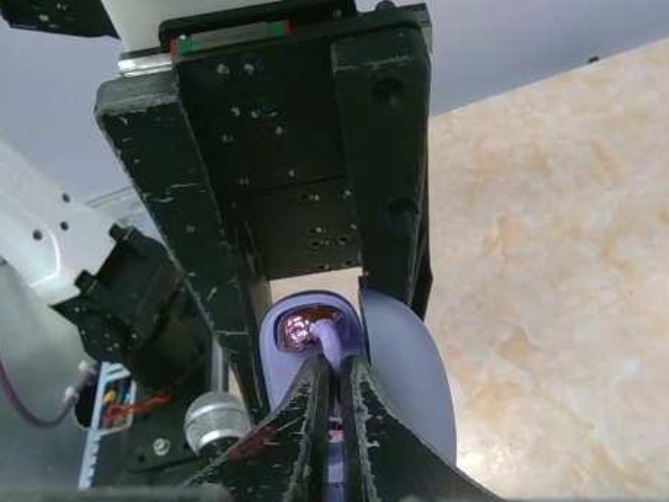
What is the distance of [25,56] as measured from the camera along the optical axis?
2.232ft

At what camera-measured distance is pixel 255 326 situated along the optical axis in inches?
6.97

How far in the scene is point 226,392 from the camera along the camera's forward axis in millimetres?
541

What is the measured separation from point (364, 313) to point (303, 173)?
4.8cm

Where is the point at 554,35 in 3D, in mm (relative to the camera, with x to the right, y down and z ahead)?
(255, -248, 728)

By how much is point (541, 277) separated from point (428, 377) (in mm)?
393

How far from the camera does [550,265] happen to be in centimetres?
51.7

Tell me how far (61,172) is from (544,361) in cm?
61.3

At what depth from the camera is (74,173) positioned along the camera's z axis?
78.8 cm

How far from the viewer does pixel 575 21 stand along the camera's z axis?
717 millimetres

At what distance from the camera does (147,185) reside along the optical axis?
0.16m

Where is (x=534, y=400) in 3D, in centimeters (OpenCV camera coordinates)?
(14.3, 10.7, 44.1)

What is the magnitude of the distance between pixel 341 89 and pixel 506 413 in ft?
1.16

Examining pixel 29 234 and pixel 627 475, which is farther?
pixel 29 234

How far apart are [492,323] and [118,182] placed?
1.710 feet

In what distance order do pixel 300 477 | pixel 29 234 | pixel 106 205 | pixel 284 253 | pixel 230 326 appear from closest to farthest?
pixel 300 477 → pixel 230 326 → pixel 284 253 → pixel 29 234 → pixel 106 205

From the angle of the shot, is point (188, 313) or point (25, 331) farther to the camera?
point (25, 331)

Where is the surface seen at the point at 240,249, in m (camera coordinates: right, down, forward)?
(-0.026, 0.000, 0.179)

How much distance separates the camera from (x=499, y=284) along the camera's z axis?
0.52m

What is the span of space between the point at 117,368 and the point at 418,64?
1.749ft

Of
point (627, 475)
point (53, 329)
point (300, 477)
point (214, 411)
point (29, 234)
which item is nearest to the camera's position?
point (300, 477)

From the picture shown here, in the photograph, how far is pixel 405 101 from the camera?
0.483 ft

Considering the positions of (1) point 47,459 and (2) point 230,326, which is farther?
(1) point 47,459
